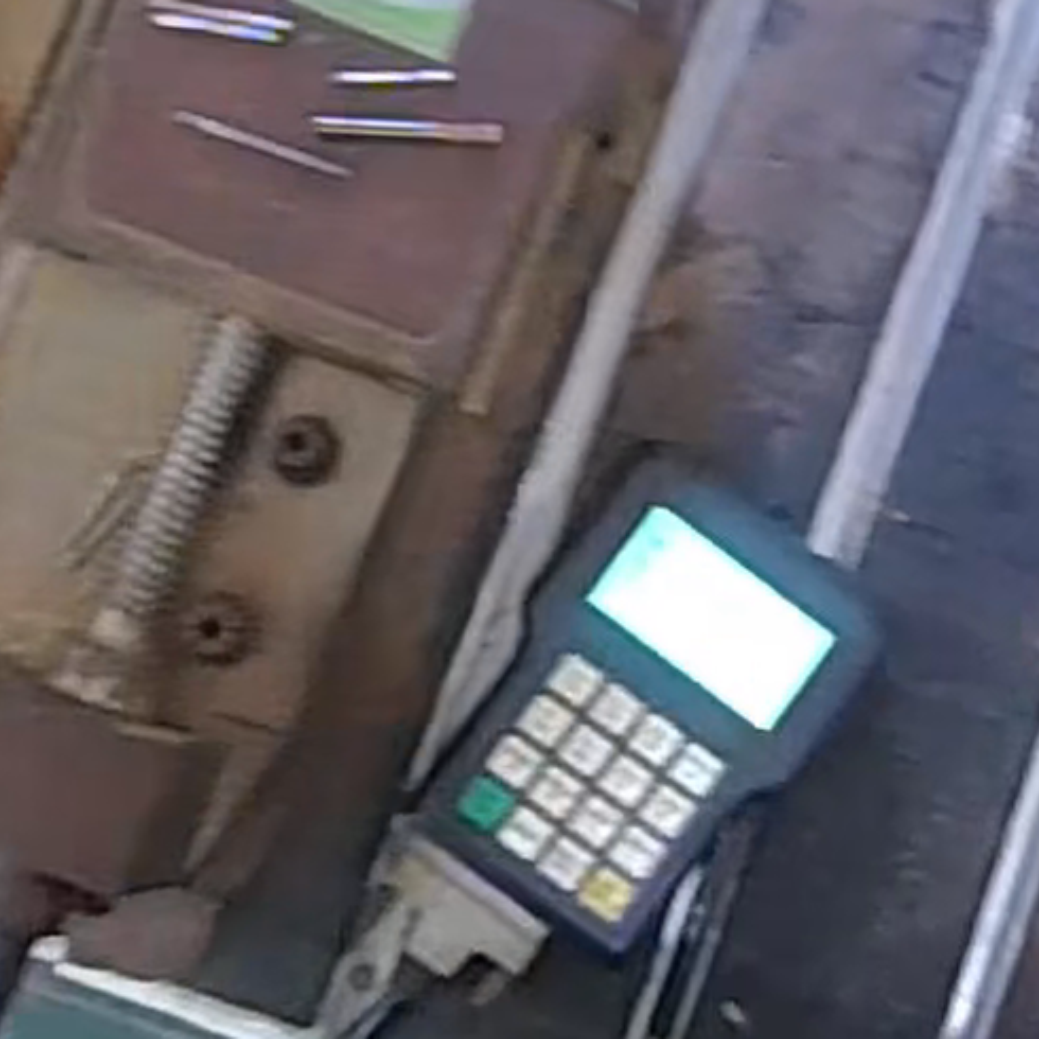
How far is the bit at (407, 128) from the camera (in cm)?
46.7
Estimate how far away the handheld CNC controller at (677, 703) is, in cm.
55.3
